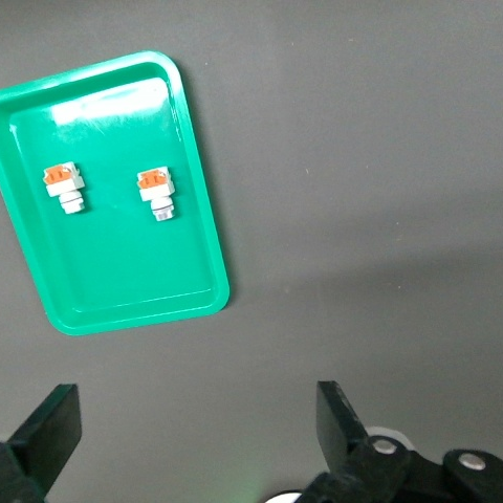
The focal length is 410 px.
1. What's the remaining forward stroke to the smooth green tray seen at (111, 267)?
40.8 cm
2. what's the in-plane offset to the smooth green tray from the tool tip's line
left by 15.0 cm, then up by 1.0 cm
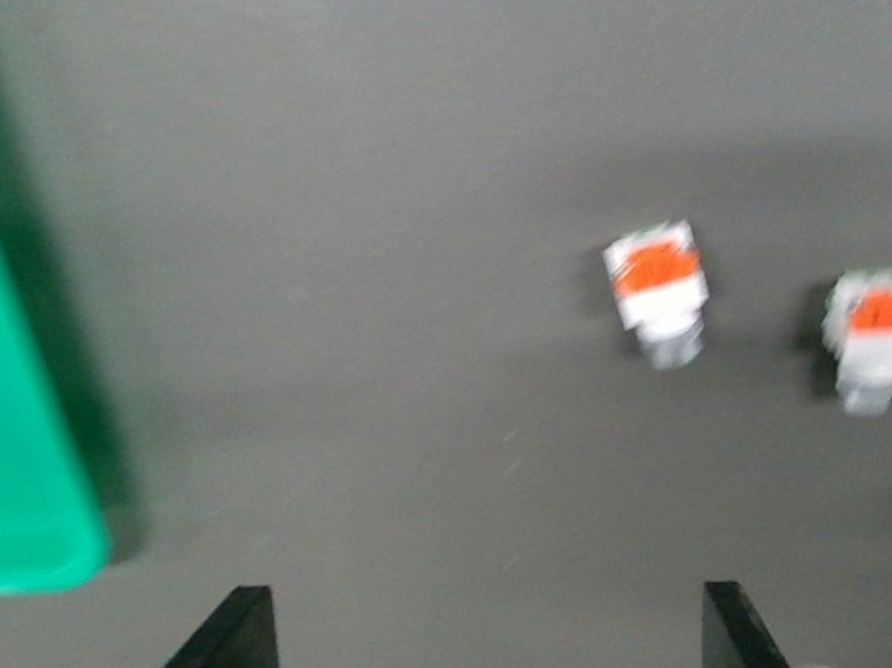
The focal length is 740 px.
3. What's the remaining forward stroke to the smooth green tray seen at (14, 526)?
25.9 cm
